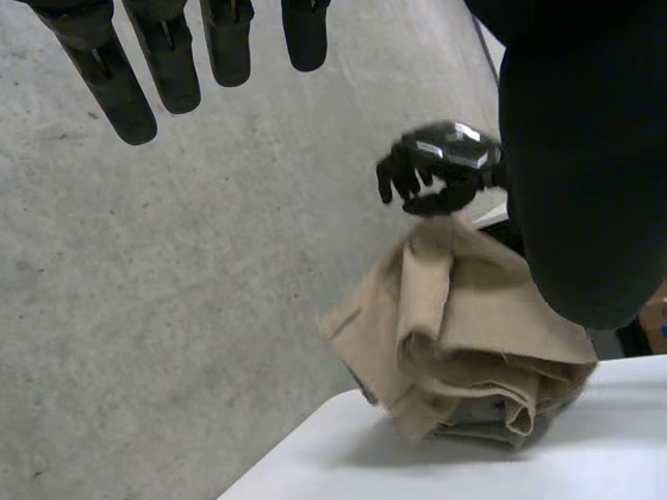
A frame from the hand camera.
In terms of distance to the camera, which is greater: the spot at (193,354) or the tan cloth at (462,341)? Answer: the spot at (193,354)
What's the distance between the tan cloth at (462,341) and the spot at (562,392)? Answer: about 13.3 centimeters
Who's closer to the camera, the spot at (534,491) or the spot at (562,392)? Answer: the spot at (534,491)
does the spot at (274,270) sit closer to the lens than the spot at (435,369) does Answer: no
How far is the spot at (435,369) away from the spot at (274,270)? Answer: about 44.9 centimeters
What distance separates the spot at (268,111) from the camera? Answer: about 100.5 centimeters
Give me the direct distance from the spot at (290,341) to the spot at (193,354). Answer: about 21.2 centimeters
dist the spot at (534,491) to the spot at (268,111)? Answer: about 83.8 centimeters
